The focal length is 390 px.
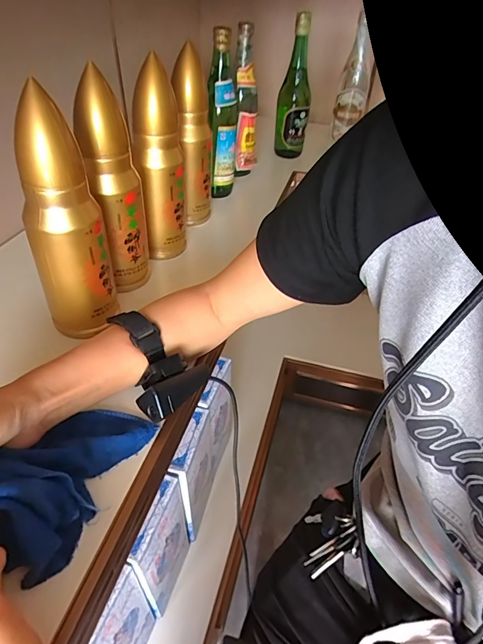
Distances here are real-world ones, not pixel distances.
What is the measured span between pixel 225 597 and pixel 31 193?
75.9 cm

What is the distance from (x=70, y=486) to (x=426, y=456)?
0.255 metres

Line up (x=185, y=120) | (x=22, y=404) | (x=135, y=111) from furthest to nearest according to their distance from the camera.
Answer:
(x=185, y=120) → (x=135, y=111) → (x=22, y=404)

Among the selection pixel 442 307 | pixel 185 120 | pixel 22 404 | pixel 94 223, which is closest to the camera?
pixel 442 307

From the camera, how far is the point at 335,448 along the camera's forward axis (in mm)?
1224

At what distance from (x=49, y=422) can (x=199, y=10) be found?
1076 mm

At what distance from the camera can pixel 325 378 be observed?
3.843 ft

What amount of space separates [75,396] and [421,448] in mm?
269

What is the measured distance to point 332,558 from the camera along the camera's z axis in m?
0.401

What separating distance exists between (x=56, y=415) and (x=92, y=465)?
5.1 cm

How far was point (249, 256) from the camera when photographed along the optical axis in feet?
1.156

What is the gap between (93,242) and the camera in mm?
382

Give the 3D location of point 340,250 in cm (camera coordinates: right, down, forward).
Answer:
(6.6, -4.8, 26.3)

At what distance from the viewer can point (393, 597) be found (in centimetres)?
34.7

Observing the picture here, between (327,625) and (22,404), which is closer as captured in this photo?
(22,404)

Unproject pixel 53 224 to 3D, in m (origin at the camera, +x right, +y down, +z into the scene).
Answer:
(-0.171, -0.089, 0.358)

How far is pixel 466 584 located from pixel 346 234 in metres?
0.278

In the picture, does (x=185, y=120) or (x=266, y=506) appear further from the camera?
(x=266, y=506)

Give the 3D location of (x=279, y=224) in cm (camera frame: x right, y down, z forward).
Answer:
(3.0, -7.6, 30.5)

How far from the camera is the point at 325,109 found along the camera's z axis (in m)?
1.088

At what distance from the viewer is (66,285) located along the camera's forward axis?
0.394m

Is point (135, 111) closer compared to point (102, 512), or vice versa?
point (102, 512)

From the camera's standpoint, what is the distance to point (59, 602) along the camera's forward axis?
266 mm
